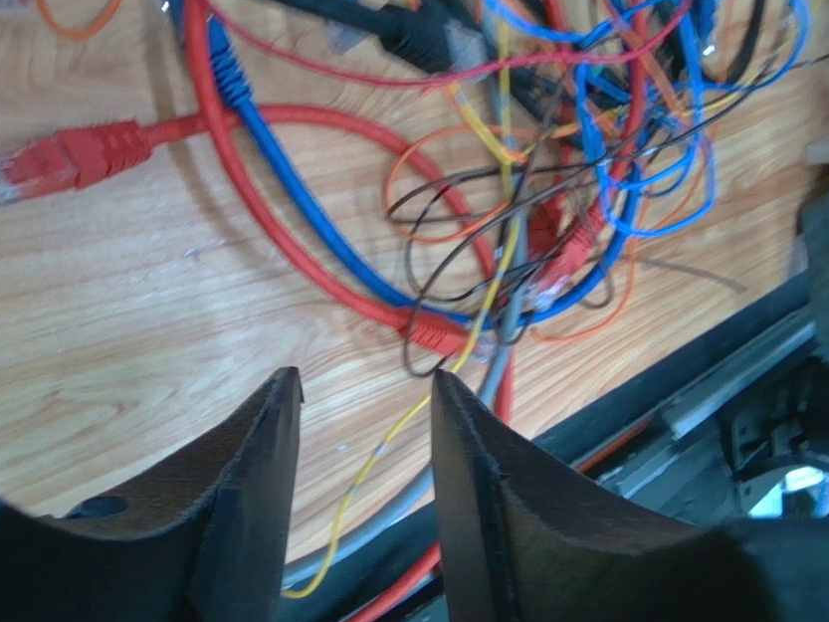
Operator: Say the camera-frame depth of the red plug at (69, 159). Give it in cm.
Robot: 15.9 cm
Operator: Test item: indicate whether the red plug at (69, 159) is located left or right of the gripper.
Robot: Left
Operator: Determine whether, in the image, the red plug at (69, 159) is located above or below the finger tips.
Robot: Above
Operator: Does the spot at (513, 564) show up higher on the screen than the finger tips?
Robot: No
